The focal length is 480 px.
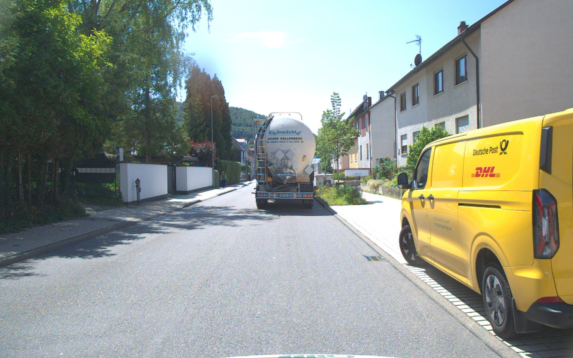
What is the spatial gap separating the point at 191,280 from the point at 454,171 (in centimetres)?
387

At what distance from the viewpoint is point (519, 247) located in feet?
13.2

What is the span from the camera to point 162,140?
31.4 metres

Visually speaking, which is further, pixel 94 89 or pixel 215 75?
pixel 215 75

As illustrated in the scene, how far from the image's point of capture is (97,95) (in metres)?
13.4

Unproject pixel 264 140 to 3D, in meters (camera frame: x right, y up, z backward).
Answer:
(-1.05, 1.34, -18.82)

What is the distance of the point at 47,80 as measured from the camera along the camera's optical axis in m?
11.5

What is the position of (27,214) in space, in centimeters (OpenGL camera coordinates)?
(-692, -95, -1266)

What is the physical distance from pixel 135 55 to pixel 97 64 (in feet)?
5.04

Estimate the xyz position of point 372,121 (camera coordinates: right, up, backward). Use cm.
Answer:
(793, 508, -4674)

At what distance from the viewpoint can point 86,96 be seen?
13229 mm

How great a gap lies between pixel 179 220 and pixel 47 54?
22.1ft

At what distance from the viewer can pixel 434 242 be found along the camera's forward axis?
6.54m

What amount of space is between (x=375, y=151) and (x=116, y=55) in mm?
34514

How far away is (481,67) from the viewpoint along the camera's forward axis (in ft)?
68.3

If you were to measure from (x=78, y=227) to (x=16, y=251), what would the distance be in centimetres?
382

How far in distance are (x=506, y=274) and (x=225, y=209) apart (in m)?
17.2

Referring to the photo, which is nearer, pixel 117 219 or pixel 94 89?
pixel 94 89

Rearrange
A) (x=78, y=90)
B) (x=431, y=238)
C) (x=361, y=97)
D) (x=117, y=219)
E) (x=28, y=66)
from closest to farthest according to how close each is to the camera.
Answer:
(x=431, y=238), (x=28, y=66), (x=78, y=90), (x=117, y=219), (x=361, y=97)

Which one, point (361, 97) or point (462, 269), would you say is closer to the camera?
point (462, 269)

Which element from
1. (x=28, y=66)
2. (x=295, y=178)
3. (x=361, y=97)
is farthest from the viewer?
(x=361, y=97)

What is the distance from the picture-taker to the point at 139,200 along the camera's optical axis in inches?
841

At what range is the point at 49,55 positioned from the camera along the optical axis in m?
11.2
